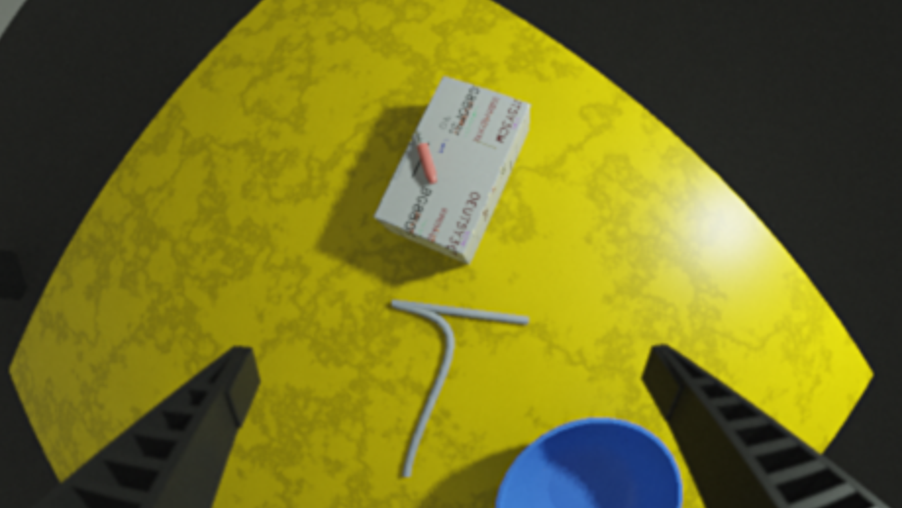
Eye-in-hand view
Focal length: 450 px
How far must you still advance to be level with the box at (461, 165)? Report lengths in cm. 25.0 centimetres
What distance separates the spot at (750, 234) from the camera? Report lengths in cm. 33.0 centimetres
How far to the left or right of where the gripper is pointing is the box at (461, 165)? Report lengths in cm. right 2.2 centimetres
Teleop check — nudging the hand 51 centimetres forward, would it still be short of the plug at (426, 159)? no
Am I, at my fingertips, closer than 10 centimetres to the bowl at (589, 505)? no
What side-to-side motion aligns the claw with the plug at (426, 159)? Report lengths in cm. left 0.5 centimetres
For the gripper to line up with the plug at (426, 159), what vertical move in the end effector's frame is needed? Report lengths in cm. up 0.3 centimetres
